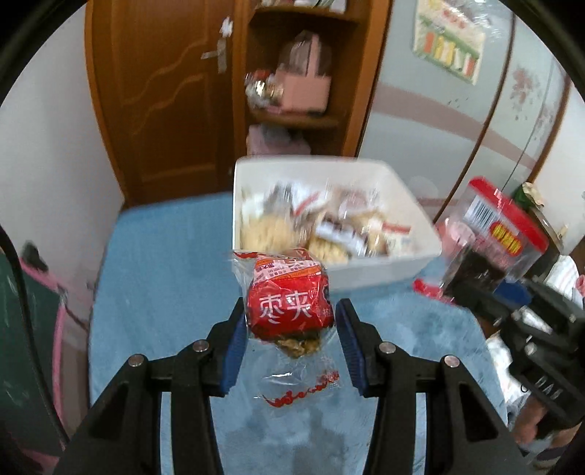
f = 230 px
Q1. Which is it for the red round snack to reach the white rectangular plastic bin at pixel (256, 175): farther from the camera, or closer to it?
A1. farther

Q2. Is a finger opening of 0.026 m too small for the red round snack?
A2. yes

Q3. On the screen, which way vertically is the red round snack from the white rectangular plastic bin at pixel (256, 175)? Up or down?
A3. down

